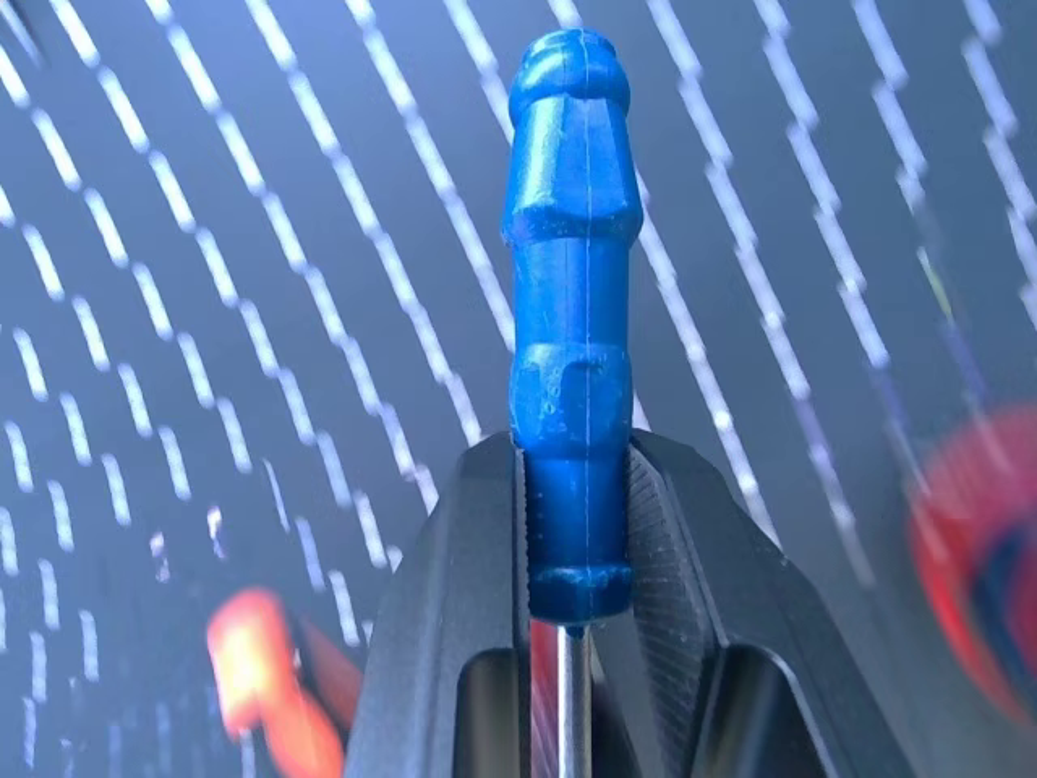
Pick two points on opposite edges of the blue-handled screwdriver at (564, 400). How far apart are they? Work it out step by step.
Actual span ≈ 1.8 cm
Endpoints: (508, 399), (630, 403)
Apparent span = √((630 − 508)² + (403 − 399)²) = 122 px
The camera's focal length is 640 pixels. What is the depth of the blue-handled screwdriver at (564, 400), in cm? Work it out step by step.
Depth = focal length × actual span / apparent span = 640 × 1.8 / 122 = 9.4 cm
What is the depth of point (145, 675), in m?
0.194
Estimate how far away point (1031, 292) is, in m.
0.152
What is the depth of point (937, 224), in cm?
15.2
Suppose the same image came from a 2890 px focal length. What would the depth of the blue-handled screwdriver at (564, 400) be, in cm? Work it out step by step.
Depth = focal length × actual span / apparent span = 2890 × 1.8 / 122 = 42.6 cm
